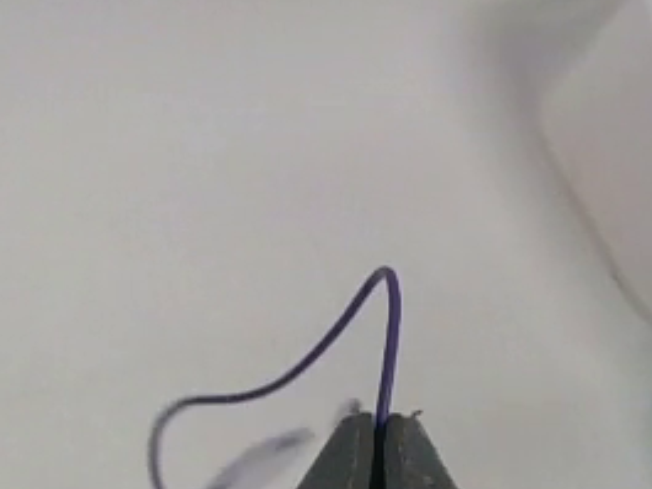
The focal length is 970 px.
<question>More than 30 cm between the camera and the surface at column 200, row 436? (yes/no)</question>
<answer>yes</answer>
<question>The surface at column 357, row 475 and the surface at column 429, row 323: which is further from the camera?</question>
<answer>the surface at column 429, row 323</answer>
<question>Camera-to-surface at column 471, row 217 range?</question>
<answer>approx. 63.8 cm</answer>
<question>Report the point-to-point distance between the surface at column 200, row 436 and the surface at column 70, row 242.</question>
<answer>approx. 12.3 cm</answer>
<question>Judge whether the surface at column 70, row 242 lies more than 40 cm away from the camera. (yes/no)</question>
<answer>yes</answer>
